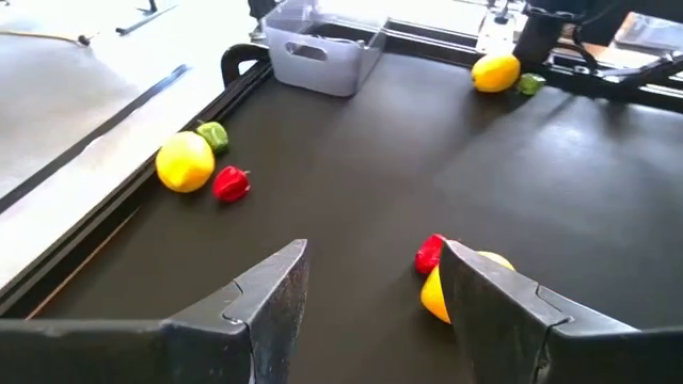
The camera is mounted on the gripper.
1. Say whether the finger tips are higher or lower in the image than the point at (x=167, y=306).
In the image, the finger tips appear higher than the point at (x=167, y=306).
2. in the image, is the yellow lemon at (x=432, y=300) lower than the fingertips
Yes.
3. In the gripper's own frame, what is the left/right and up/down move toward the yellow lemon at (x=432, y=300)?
Shift 5.6cm to the right and 10.7cm down.
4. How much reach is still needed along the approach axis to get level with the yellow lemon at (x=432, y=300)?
12.1cm or so.
